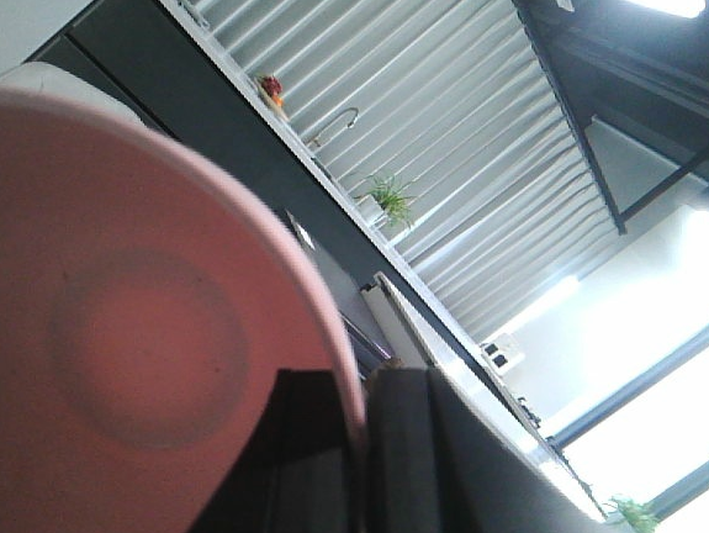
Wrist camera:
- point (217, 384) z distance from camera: 0.169 m
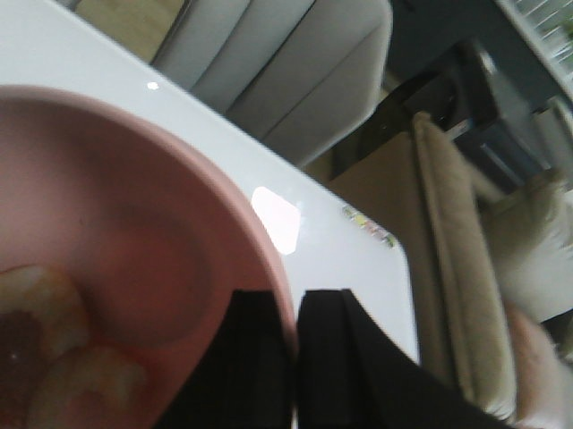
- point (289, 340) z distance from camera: 0.097 m
